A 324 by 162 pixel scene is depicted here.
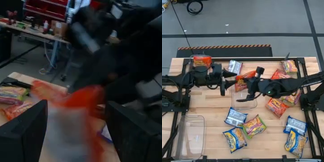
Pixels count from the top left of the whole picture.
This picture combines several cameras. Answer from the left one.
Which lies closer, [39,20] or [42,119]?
[42,119]

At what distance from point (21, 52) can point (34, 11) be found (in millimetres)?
1455

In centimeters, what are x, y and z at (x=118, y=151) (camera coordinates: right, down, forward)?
(2.2, 4.2, 9.0)

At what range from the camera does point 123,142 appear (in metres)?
0.08

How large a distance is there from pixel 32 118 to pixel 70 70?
10.855ft

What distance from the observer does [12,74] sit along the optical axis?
0.78 m

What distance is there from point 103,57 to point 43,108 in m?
0.12

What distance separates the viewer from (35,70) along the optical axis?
9.712ft

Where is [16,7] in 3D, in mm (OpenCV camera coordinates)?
(-1363, -1557, 2944)

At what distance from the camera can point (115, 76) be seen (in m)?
0.19

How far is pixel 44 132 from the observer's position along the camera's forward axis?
0.301 feet

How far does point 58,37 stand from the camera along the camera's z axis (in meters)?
2.78

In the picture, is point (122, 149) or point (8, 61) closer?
point (122, 149)

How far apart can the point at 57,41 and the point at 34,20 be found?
0.70 metres

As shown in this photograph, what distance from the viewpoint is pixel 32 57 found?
354.3 centimetres

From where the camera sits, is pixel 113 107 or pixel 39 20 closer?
pixel 113 107

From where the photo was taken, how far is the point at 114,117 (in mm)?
93

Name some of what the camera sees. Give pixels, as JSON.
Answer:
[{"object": "packet", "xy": [77, 101]}]
